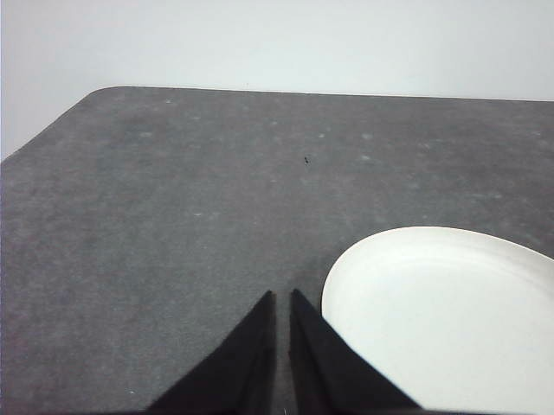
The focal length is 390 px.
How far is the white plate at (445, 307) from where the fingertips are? The gap is 20.7 cm.
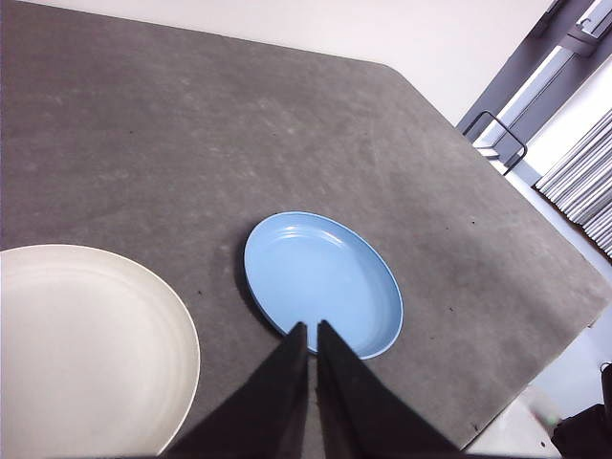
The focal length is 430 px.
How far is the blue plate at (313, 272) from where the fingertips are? The gap is 38.8 cm.
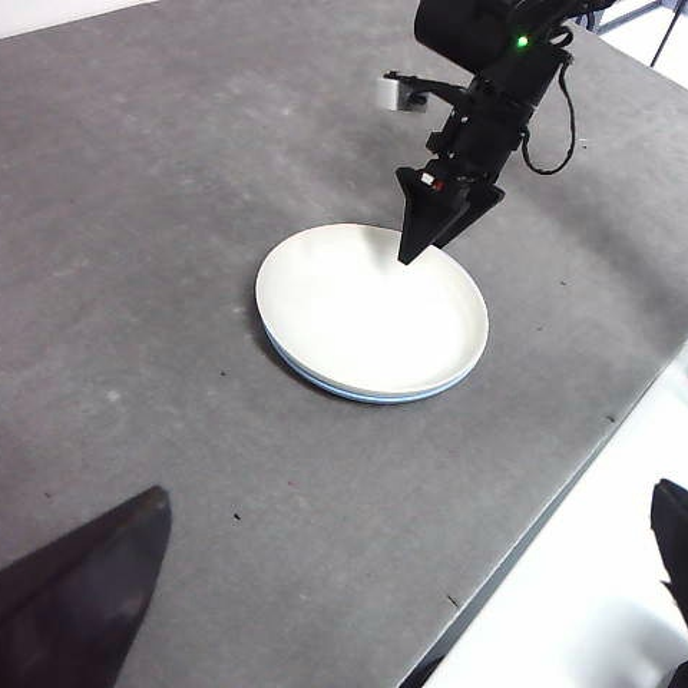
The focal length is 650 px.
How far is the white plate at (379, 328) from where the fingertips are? The gap is 44.9 cm.
